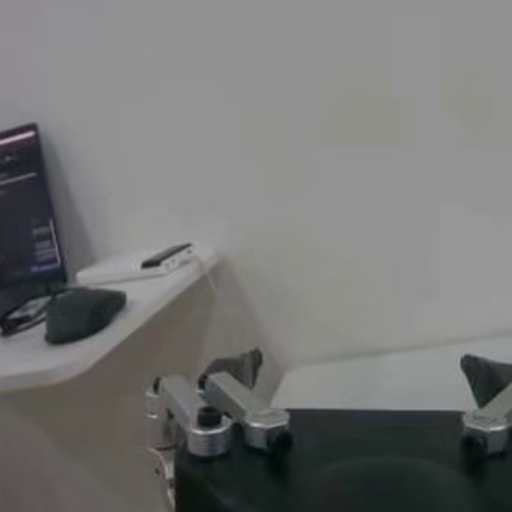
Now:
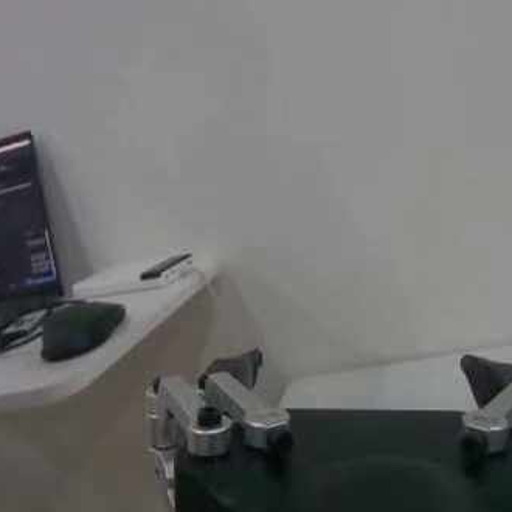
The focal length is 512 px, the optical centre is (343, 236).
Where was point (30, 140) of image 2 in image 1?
[35, 131]
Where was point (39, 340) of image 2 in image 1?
[43, 325]
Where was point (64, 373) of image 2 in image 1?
[67, 355]
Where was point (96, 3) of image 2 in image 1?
out of view
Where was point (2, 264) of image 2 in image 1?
[8, 252]
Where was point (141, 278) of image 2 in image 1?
[143, 266]
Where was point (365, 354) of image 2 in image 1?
[359, 343]
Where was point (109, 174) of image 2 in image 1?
[112, 165]
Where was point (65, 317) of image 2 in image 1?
[69, 303]
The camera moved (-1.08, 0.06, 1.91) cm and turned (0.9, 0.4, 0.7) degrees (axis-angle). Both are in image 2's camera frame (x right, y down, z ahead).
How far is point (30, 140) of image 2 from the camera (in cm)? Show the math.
In image 1: (35, 131)
Lens distortion: small
With the camera's turn undone = (35, 131) rotated by (-0.9, -0.4, -0.7) degrees = (30, 143)
Shift in y = 143 − 140 = 3 px, too small to triangulate
Depth ≈ 75.4 cm
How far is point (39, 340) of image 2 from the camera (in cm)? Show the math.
In image 1: (43, 325)
Lens distortion: small
With the camera's turn undone = (43, 325) rotated by (-0.9, -0.4, -0.7) degrees = (38, 337)
Shift in y = 337 − 340 = -3 px, too small to triangulate
Depth ≈ 56.5 cm
